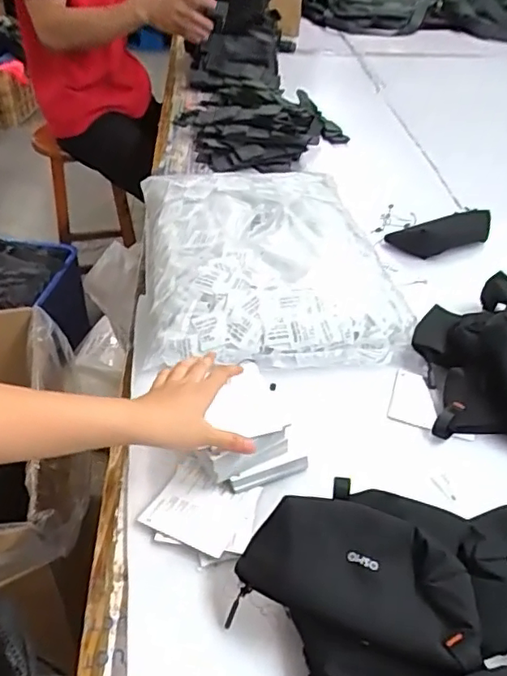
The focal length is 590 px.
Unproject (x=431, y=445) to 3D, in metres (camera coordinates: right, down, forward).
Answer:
(0.214, 0.129, 0.712)

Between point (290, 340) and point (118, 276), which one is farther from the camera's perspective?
point (118, 276)

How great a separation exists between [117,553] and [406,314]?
497mm

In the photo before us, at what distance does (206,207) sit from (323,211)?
7.58 inches

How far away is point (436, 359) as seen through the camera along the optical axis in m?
0.803

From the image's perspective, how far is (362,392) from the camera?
752 millimetres

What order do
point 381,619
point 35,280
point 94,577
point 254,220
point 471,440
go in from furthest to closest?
point 35,280 > point 254,220 > point 471,440 > point 94,577 > point 381,619

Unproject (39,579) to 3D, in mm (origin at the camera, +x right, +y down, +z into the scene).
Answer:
(-301, 340, 818)

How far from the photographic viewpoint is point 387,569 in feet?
1.597

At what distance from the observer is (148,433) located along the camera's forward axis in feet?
1.694

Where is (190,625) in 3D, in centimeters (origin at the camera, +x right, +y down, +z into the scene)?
(-5.6, 25.3, 51.5)

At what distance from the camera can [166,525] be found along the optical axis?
1.918 ft

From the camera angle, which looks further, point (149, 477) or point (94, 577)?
point (149, 477)

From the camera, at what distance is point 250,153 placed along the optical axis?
1326mm

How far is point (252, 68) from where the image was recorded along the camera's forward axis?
1.822 metres

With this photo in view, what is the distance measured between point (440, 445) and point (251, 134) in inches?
35.53

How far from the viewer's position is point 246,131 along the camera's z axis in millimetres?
1361

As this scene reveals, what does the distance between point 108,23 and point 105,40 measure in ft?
0.138

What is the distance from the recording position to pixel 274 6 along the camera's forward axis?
2.217 m

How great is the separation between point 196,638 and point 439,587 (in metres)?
0.210

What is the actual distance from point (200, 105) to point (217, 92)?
0.216 ft

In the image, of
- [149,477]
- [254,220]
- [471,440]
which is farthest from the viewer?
[254,220]
